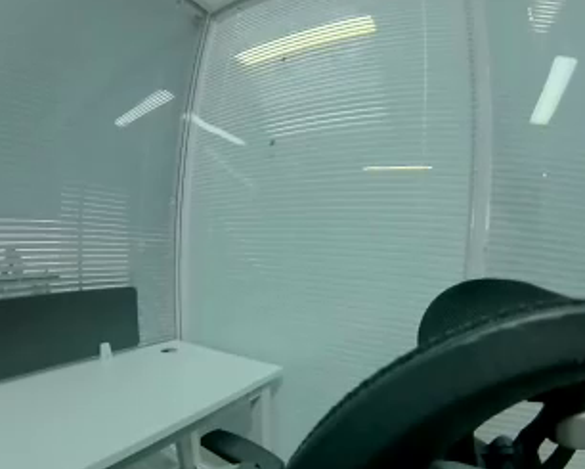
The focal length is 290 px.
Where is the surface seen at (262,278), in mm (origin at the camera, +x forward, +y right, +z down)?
(1029, -107, 153)

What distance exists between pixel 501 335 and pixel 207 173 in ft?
4.208

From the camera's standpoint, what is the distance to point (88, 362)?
0.849 meters

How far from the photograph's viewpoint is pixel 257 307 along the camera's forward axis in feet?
3.367

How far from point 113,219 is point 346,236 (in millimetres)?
854

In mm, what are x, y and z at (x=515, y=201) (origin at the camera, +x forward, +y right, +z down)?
(665, 587, -124)

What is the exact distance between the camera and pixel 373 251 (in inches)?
33.07

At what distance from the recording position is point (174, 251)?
128.0 cm

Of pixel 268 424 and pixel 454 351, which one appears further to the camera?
pixel 268 424

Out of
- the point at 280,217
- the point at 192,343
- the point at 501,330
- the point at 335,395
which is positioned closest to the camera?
the point at 501,330

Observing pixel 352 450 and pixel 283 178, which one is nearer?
pixel 352 450

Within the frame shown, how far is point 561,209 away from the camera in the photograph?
598mm

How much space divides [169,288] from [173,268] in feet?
0.281

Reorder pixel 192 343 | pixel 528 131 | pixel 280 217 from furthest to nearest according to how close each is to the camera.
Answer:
pixel 192 343 > pixel 280 217 > pixel 528 131

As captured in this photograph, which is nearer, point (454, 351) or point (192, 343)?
point (454, 351)

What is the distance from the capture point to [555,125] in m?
0.635

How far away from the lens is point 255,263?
1.054 meters

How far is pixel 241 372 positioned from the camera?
860mm

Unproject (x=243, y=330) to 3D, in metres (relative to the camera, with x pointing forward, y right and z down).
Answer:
(1.047, -0.191, 0.351)

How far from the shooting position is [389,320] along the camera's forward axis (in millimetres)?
784

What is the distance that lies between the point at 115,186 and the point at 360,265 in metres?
0.938

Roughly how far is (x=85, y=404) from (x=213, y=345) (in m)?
0.586

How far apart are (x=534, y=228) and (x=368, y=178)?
49.6 centimetres
